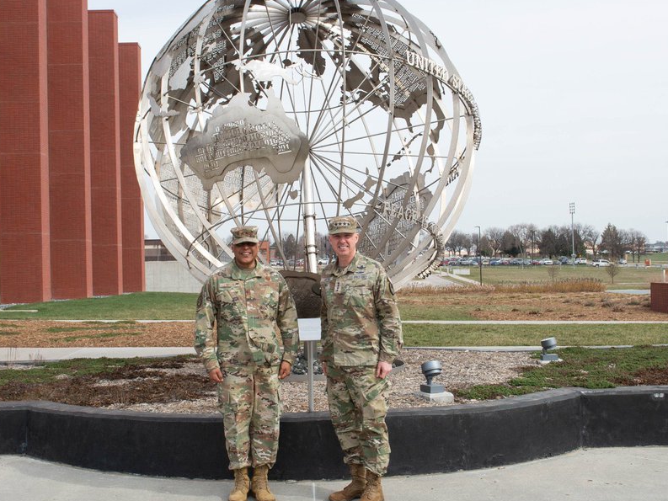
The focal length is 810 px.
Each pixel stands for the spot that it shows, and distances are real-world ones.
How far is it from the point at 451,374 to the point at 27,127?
23.9 m

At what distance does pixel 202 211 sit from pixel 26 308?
18788 millimetres

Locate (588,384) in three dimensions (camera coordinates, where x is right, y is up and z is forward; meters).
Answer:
(2.31, -1.22, 7.42)

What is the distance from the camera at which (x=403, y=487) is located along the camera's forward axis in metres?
5.31

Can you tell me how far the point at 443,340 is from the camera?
46.2 ft

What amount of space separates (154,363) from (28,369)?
4.93ft

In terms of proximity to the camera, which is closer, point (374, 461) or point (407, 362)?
point (374, 461)

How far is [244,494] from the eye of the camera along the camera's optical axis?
4.92 m

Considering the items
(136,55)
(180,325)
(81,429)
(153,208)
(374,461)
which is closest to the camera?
(374,461)

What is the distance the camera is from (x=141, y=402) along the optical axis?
22.9ft

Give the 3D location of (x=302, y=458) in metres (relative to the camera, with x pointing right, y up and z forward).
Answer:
(-0.21, -1.42, 5.49)

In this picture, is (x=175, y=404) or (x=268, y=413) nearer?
(x=268, y=413)

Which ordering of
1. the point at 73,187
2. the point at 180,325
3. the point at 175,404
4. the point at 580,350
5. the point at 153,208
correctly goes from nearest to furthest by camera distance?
the point at 175,404
the point at 153,208
the point at 580,350
the point at 180,325
the point at 73,187

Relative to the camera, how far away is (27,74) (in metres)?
28.6

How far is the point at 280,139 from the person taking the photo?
23.9ft

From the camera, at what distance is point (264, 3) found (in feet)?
29.0

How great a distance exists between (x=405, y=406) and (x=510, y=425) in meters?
1.03

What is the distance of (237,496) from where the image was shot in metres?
4.88

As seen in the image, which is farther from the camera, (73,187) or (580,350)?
(73,187)

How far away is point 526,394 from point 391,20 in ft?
15.5

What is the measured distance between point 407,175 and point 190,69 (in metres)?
2.72

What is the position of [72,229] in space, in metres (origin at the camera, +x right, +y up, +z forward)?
(-10.91, 0.88, 33.54)

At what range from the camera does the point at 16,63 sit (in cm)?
2872
